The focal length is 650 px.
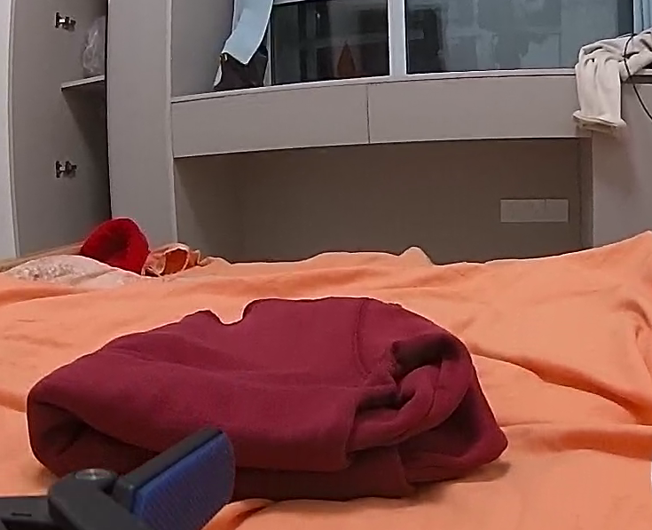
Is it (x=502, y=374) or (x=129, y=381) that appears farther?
(x=502, y=374)

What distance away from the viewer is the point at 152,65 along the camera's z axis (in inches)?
83.02

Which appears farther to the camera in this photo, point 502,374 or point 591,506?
point 502,374

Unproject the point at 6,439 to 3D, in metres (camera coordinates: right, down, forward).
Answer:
(-0.193, 0.099, 0.349)

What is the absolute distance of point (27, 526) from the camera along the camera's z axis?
8.3cm

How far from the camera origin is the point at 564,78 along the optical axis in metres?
1.719

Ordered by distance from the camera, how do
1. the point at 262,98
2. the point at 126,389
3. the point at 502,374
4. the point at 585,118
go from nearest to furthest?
1. the point at 126,389
2. the point at 502,374
3. the point at 585,118
4. the point at 262,98

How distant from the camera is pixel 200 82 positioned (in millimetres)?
2265

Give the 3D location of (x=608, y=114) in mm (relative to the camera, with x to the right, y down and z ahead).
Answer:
(742, -409, 1618)

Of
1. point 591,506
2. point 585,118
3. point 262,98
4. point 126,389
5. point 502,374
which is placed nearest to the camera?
point 591,506

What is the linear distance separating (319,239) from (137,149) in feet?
2.562

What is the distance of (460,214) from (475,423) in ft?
6.932

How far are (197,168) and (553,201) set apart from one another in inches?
49.97

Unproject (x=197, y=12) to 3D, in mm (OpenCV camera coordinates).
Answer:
(-486, -894, 2224)

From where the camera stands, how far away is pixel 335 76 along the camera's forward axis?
2683mm

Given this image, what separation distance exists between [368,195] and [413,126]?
593mm

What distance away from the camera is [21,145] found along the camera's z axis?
83.76 inches

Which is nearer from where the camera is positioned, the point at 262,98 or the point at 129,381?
the point at 129,381

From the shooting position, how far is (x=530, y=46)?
247.7 cm

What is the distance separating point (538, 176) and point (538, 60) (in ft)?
1.843

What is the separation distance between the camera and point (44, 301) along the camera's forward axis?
29.32 inches

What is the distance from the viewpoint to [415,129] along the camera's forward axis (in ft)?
6.173

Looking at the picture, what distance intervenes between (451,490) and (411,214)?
2170 mm
